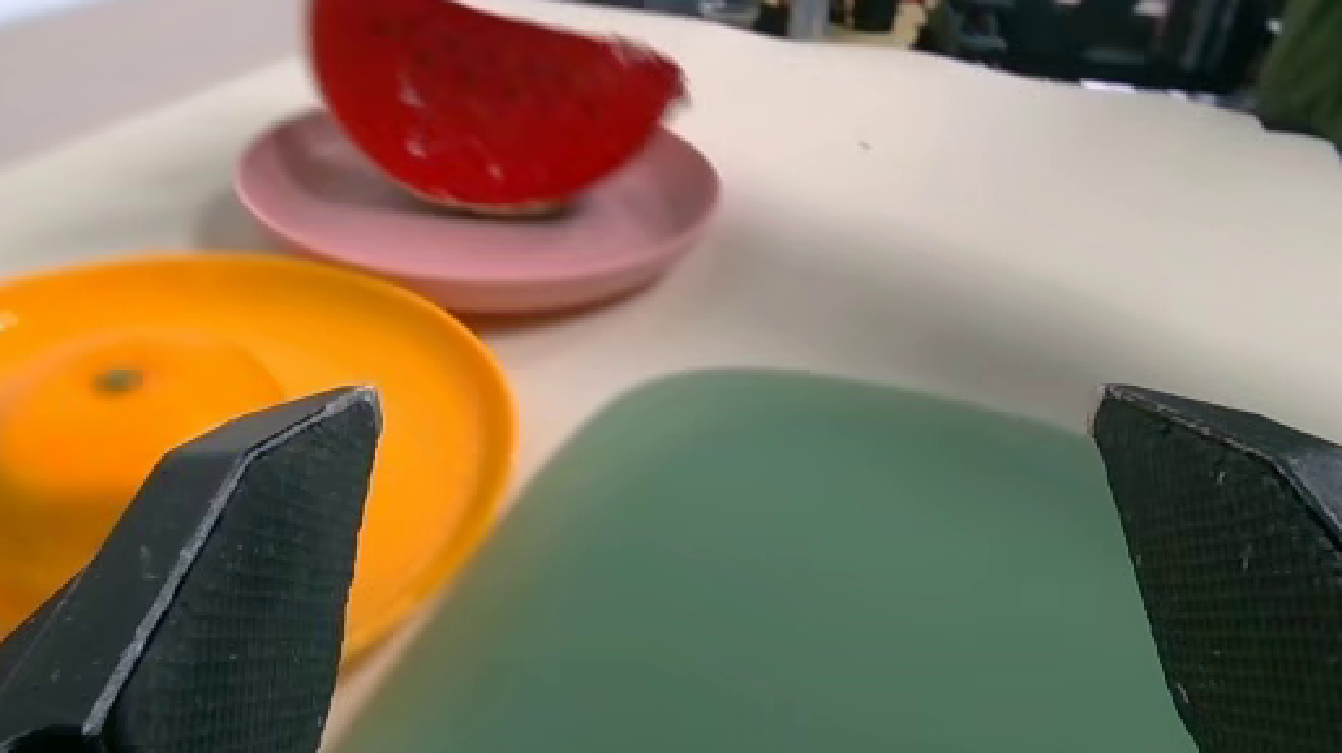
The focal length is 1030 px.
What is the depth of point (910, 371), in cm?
34.7
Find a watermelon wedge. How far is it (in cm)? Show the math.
Pixel: (491, 113)
Endpoints: (311, 60), (637, 150)
Apparent span = sqrt((637 - 311)^2 + (150 - 60)^2) = 338 px
True span: about 13.1 cm
Distance = focal length * true span / apparent span = 1030 * 13.1 / 338 = 39.9 cm
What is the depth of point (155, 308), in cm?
33.5
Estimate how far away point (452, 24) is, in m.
0.39
